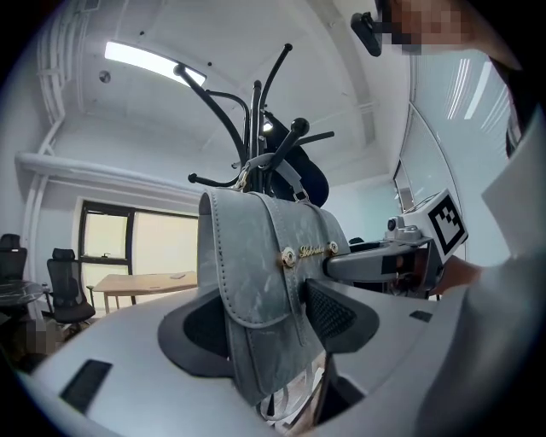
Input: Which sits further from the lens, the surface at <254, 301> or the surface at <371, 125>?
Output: the surface at <371, 125>
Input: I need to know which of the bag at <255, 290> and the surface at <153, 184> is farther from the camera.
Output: the surface at <153, 184>
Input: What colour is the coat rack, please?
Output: The coat rack is black.
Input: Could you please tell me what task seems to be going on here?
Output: Handling a bag at a coat rack
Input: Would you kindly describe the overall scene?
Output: A gripper is around a grey handbag with gold-coloured lettering, in front of a coat rack with curved hooks. Behind it is a bright room with white walls, a ceiling light, a wooden table, office chairs and a window. Part of a person is visible at the upper right, along with a device bearing a black-and-white square marker on the right.
